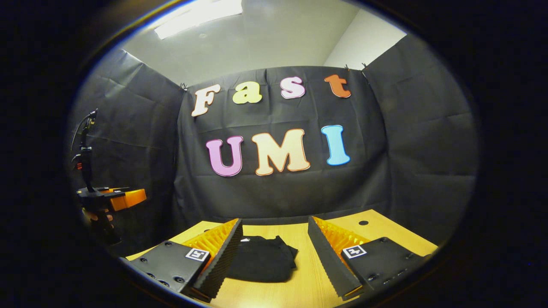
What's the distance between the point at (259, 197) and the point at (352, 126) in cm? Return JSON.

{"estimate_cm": 83.1}

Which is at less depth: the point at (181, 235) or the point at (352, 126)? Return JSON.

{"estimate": "point at (181, 235)"}

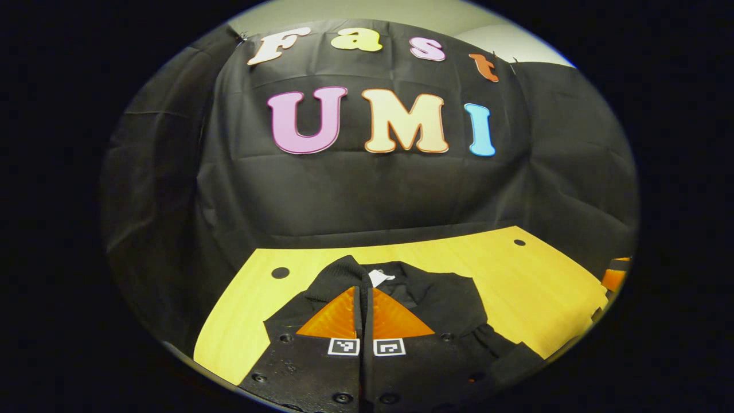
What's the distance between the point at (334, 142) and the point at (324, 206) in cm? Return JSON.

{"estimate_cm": 26.9}

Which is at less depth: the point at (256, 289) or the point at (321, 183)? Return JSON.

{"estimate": "point at (256, 289)"}

